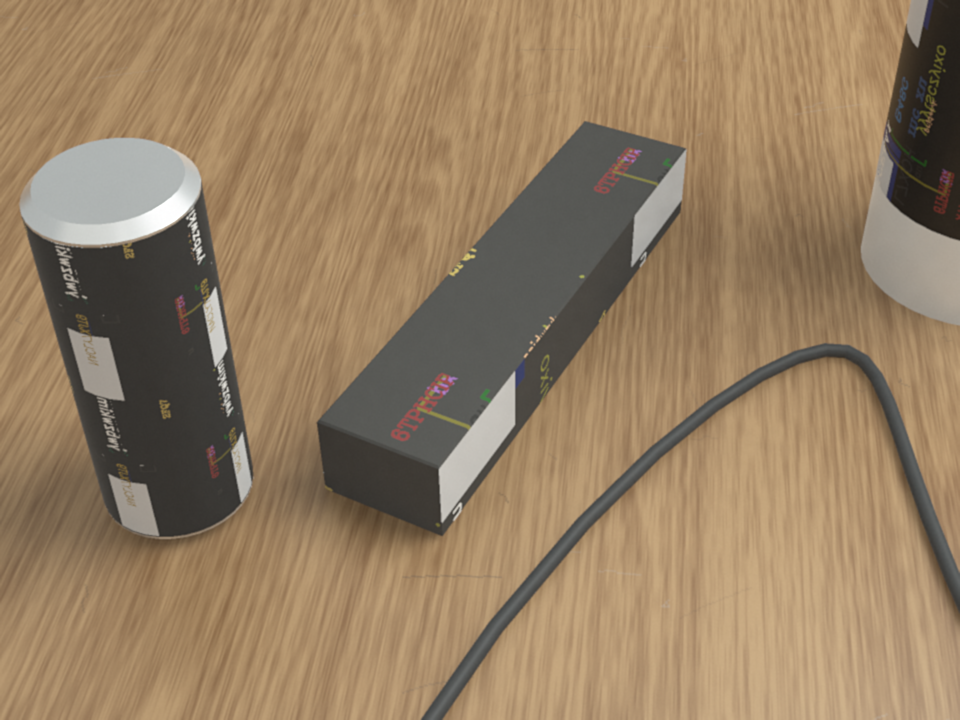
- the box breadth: 58 millimeters
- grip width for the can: 52 millimeters
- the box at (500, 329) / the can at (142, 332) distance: 142 millimeters
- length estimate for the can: 138 millimeters
